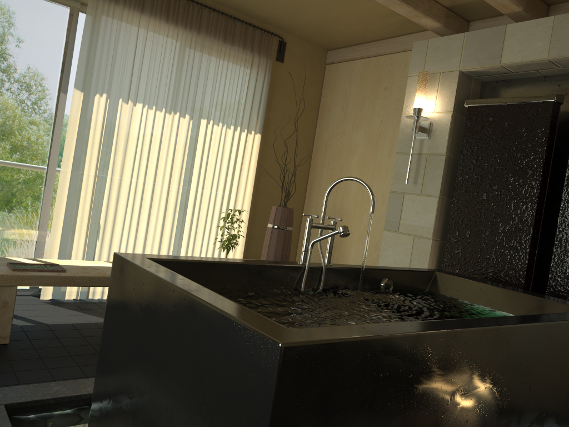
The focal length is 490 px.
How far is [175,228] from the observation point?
4.32 meters

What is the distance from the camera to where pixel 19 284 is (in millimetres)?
2772

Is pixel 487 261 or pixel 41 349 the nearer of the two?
pixel 41 349

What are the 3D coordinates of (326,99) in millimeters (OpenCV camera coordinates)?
(437, -1107, 5137)

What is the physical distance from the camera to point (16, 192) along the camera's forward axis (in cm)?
371

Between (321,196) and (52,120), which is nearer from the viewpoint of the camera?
(52,120)

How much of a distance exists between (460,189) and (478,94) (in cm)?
81

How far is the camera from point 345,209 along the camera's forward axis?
4.74 metres

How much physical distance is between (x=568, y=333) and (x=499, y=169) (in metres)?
1.52

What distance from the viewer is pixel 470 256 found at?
334cm

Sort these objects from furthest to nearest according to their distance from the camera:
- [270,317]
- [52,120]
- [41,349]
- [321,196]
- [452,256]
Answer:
[321,196], [52,120], [452,256], [41,349], [270,317]

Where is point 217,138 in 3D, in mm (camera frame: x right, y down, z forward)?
(-609, -617, 4483)

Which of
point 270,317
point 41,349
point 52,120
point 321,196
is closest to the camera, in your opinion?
point 270,317

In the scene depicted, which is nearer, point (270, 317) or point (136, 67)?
point (270, 317)

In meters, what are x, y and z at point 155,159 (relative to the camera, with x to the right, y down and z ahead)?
(-1.08, -0.39, 4.15)

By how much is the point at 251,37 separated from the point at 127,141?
153 centimetres

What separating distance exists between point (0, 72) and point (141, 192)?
1.33 m

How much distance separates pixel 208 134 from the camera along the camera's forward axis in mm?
4422

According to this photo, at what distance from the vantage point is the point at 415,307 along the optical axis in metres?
2.33

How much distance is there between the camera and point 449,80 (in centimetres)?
360

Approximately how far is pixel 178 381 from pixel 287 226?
276cm

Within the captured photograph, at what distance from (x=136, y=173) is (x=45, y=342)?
159 centimetres

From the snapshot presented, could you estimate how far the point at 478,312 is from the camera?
8.05ft
